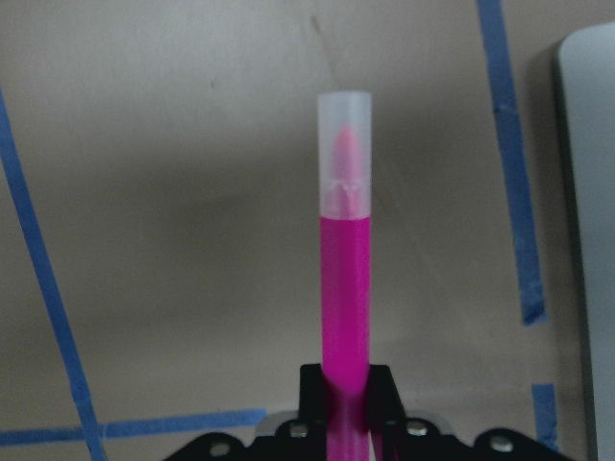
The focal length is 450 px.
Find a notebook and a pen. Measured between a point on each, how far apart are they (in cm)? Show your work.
Notebook: at (590, 192), depth ~ 19.1 cm
Pen: at (346, 287), depth ~ 13.6 cm
Difference in the image plane ~ 11.4 cm
Depth difference = 19.1 - 13.6 = 5.5 cm
Straight-line distance = sqrt(difference in the image plane**2 + depth difference**2) = sqrt(11.4**2 + 5.5**2) = 12.7 cm
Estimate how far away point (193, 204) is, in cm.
22.2
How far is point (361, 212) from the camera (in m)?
0.13
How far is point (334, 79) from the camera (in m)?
0.20
